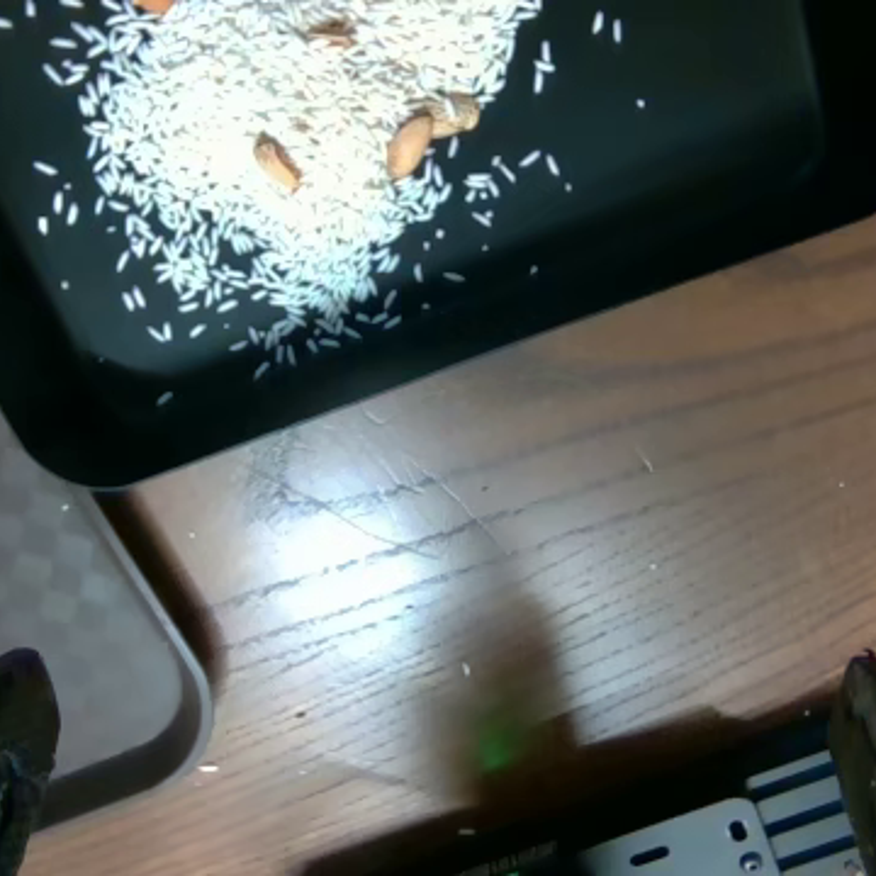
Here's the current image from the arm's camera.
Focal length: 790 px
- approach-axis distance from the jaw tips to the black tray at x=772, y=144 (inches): 8
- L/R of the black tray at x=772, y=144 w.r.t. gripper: right
